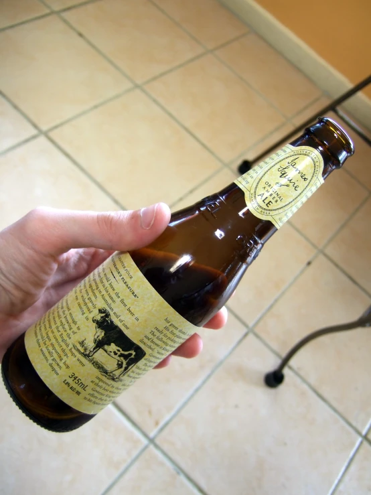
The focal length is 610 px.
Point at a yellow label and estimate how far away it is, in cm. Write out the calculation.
Position in the image: (104, 335)
Endpoints: (45, 382), (157, 293)
Size in pixels = sqrt((157 - 45)**2 + (382 - 293)**2) = 143 px
True size ~ 7.5 cm
Distance from the camera = focal length * true size / size in pixels = 610 * 7.5 / 143 = 32.0 cm
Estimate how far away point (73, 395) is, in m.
0.324
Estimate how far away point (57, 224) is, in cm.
35.3
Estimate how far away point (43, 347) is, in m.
0.324
